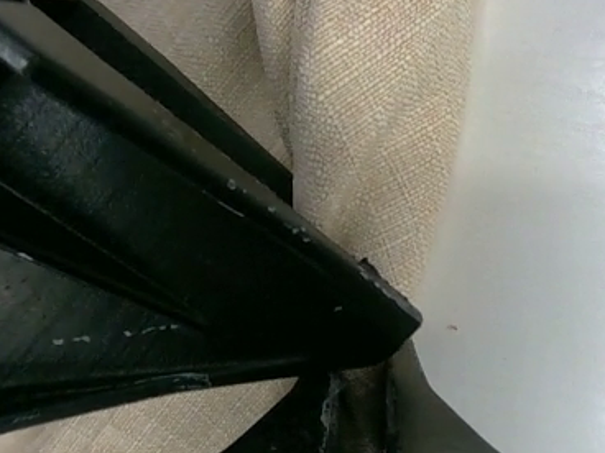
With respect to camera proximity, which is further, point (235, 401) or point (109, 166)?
point (235, 401)

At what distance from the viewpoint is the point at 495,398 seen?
0.465ft

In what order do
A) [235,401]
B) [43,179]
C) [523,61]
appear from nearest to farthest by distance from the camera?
[43,179], [523,61], [235,401]

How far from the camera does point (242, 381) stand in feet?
0.36

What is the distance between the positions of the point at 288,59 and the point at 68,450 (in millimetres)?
130

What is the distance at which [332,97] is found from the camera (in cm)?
13.4

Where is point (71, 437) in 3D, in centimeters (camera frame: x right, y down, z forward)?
(-6.7, 6.2, 19.1)

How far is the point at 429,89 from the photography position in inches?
5.44

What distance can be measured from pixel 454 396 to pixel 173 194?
8.7cm

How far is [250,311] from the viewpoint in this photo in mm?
105

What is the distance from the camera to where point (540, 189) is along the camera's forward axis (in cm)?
13.5

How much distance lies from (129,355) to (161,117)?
0.04 m

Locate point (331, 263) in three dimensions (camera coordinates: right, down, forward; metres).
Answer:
(0.005, 0.006, 0.105)

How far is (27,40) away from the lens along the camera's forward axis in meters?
0.08

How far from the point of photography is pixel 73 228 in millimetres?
93

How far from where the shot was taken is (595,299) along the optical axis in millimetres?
132

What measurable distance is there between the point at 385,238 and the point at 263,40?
0.05 metres

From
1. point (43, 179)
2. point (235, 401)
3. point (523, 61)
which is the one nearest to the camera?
point (43, 179)

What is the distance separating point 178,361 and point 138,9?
0.342ft

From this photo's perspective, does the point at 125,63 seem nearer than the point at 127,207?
No

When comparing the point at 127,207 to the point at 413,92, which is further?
the point at 413,92

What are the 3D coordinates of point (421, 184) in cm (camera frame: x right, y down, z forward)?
(2.6, -0.9, 14.0)

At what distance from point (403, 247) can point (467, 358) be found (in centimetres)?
3.1
